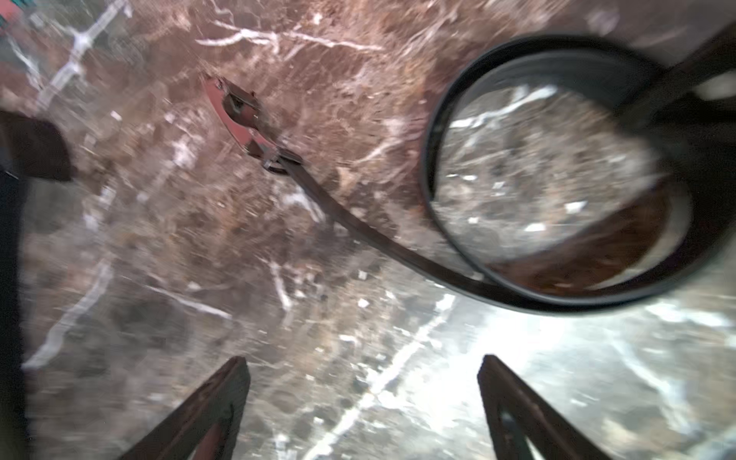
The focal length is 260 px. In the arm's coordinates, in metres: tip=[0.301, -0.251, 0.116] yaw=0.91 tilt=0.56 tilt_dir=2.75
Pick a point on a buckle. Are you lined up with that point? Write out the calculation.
Buckle: at (238, 108)
Spot straight below the gripper: (384, 303)
Error right in the image: about -0.121 m
Error up in the image: about 0.151 m
Image right, in the arm's axes = (cos(yaw), sin(yaw)) = (cos(0.91), sin(0.91)) = (0.614, 0.790)
Image up, in the arm's axes = (-sin(yaw), cos(yaw)) = (-0.790, 0.614)
Move = error right * image right + error up * image up = -0.121 * (0.614, 0.790) + 0.151 * (-0.790, 0.614) = (-0.194, -0.003) m
Goal = tip + move = (0.301, -0.251) + (-0.194, -0.003) = (0.107, -0.254) m
Length of the move = sqrt((-0.194)^2 + (-0.003)^2) = 0.194 m
Lined up (within 0.02 m)? 0.194 >= 0.02, so no
